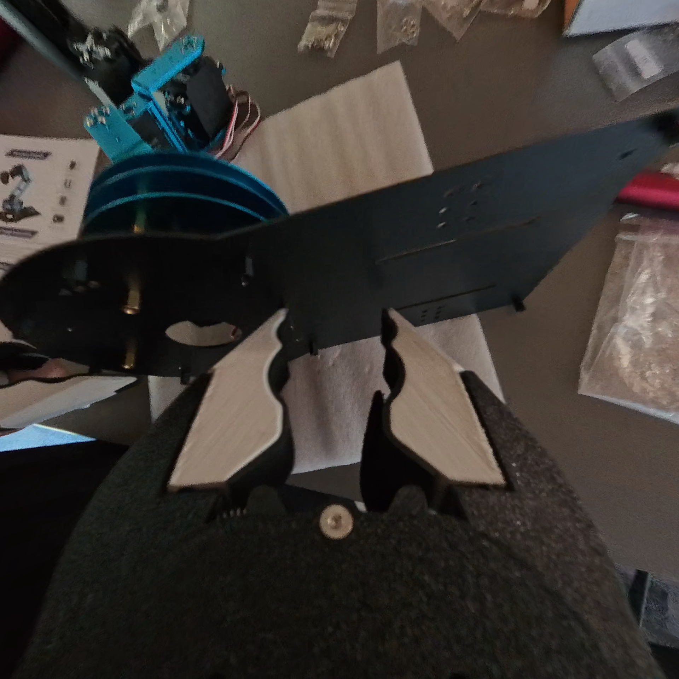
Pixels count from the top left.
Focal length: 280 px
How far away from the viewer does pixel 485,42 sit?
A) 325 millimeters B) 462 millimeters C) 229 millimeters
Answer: C
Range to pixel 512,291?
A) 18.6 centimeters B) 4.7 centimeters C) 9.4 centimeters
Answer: A
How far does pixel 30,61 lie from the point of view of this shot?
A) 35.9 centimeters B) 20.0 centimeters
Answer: A
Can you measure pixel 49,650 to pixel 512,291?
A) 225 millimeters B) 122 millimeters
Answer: A
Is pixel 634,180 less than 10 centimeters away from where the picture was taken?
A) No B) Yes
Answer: A
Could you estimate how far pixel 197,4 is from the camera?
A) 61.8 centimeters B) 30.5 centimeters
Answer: B
